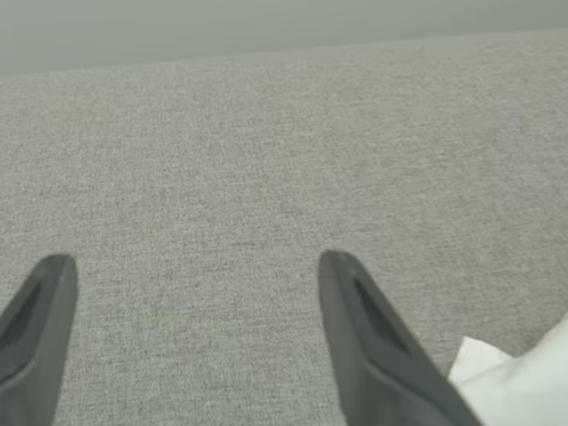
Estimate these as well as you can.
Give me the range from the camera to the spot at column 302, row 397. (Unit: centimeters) approx. 19.7 centimeters
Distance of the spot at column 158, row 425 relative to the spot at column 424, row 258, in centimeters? approx. 11.9 centimeters
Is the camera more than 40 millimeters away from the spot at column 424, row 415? yes
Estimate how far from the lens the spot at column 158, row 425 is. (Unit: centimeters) approx. 18.7 centimeters
